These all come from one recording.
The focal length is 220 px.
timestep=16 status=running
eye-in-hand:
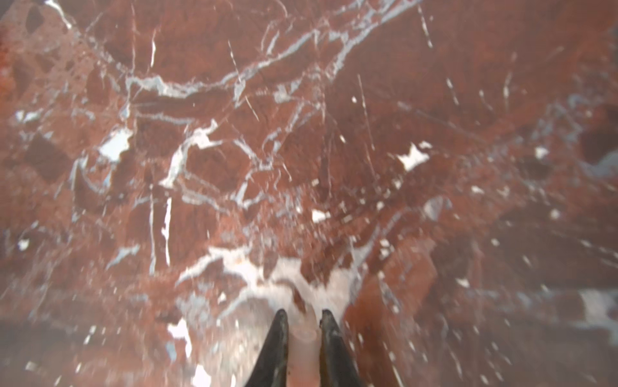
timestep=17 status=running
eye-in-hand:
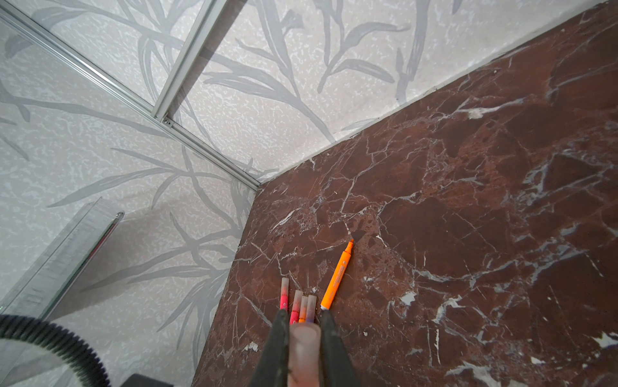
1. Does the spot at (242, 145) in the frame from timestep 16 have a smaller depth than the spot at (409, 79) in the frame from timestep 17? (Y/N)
Y
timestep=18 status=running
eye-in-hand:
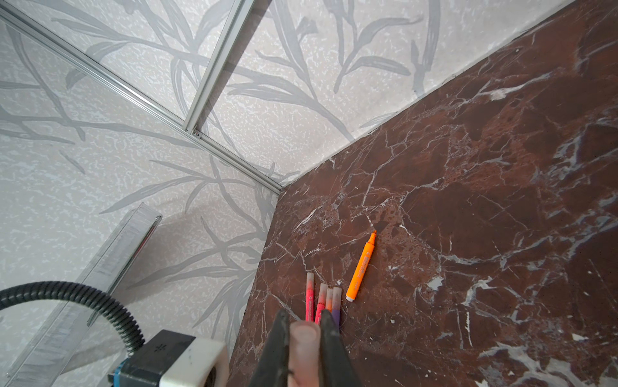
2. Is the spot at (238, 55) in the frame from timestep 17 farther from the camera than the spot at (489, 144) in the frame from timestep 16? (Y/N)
Y
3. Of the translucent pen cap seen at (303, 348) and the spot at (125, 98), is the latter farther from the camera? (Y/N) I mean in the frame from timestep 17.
Y
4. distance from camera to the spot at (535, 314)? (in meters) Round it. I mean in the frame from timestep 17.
0.21 m
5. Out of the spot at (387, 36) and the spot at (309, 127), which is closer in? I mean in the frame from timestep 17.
the spot at (387, 36)
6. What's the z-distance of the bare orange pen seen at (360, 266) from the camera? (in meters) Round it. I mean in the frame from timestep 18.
0.38 m
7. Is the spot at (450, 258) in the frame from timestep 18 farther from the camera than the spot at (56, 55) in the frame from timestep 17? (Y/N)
N
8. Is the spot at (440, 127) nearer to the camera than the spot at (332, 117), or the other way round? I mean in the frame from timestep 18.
the spot at (440, 127)
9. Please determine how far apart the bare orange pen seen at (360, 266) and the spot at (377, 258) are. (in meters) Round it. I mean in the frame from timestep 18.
0.03 m
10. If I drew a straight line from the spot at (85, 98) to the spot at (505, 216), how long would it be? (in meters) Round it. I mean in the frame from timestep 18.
0.97 m
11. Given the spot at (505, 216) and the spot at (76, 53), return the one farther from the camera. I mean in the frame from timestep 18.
the spot at (76, 53)
